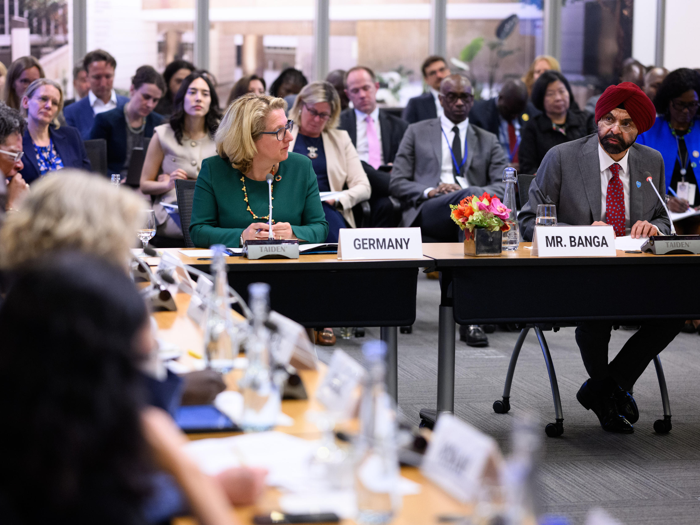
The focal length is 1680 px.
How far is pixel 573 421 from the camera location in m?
7.01

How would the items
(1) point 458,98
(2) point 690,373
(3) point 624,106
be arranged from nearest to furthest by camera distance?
(3) point 624,106, (2) point 690,373, (1) point 458,98

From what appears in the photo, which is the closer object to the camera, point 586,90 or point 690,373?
point 690,373

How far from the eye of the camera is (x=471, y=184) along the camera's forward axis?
425 inches

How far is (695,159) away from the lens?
35.8 feet

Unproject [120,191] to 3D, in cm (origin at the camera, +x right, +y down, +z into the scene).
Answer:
(-32, -10, 231)

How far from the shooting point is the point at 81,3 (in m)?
15.2

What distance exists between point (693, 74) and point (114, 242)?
29.2 ft

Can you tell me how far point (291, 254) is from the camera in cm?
572

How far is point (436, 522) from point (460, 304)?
3.64 metres

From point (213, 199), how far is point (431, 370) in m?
2.08

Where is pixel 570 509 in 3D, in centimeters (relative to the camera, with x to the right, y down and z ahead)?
(67, 75, 511)

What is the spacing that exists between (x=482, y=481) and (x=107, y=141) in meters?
9.42

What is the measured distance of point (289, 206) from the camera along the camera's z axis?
6.96 meters

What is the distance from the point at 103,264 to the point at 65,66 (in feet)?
45.4

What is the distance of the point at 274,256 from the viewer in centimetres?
576

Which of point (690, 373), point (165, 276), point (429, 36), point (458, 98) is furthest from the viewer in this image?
point (429, 36)

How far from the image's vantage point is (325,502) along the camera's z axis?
2.24 metres

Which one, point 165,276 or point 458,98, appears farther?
point 458,98

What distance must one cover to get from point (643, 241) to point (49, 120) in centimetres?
376

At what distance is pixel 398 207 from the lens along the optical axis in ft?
35.0

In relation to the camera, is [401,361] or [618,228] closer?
[618,228]

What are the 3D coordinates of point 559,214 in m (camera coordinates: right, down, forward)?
(0.91, -0.21, 7.31)
